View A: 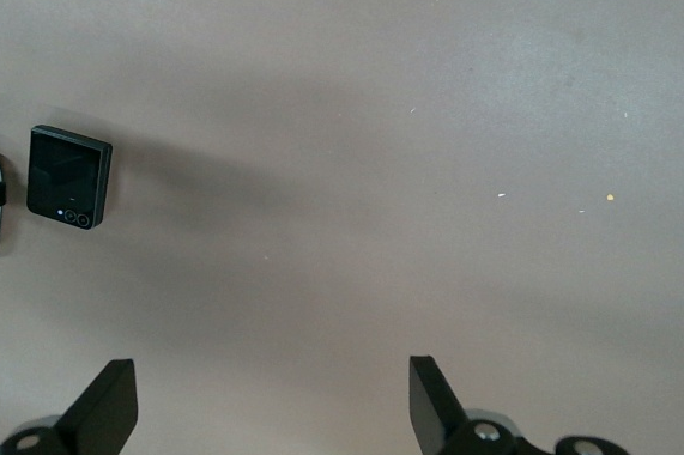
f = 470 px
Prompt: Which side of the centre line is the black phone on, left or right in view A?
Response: left

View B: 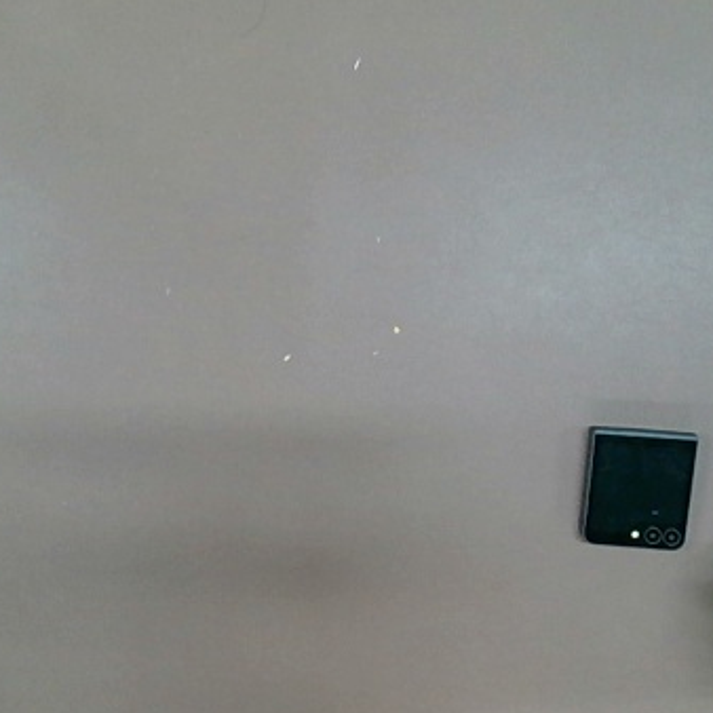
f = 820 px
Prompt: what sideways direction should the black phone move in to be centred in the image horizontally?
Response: left

